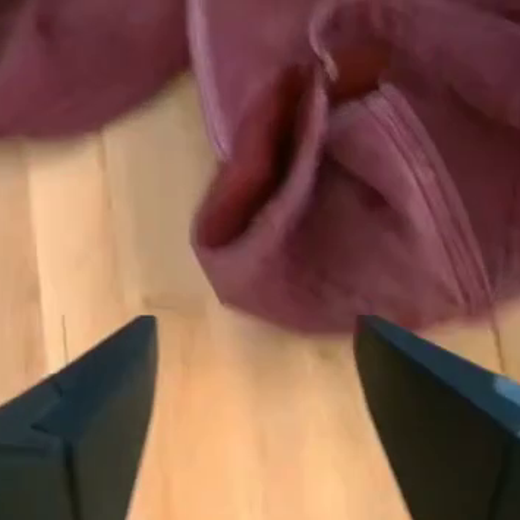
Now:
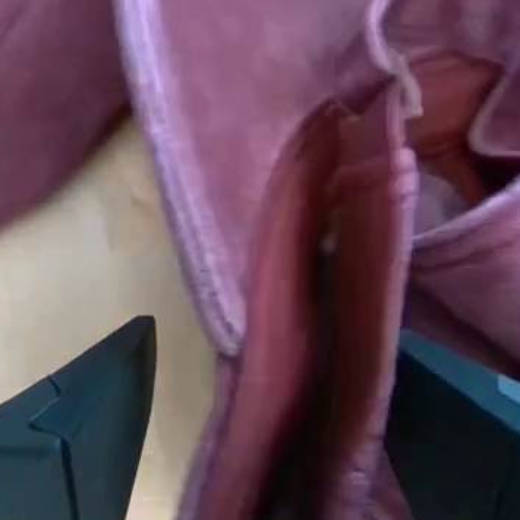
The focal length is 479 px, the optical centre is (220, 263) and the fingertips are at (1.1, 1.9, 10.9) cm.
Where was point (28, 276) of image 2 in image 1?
[142, 140]
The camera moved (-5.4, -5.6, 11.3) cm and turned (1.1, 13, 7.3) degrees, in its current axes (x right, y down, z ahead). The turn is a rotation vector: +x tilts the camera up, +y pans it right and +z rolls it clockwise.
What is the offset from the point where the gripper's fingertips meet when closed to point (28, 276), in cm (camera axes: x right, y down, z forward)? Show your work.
In image 1: (142, 140)
Lens distortion: small
Without the rotation = (142, 140) rotated by (-1.1, -13, -7.3) degrees = (9, 160)
Parallax in y = 160 - 276 = -116 px
Pixels from centre = 160 - 263 = -103 px
Depth = (focal length * move down - pixels from centre * move ahead) / parallax = (479 * (-5.6) - (-103) * 11.3) / (-116) = (-2682.4 - (-1163.9)) / (-116) = -1518.5 / (-116) = 13.1 cm
Right of the camera = (x - centre x) * depth / focal length = (28 - 220) * 13.1 / 479 = -5.3 cm
Down from the camera = (y - centre y) * depth / focal length = (276 - 263) * 13.1 / 479 = 0.4 cm
Offset = (right, down, depth) - fingertips = (-5.3, 0.4, 13.1) - (1.1, 1.9, 10.9) = (-6.4, -1.5, 2.2) cm
Between the fingers? no
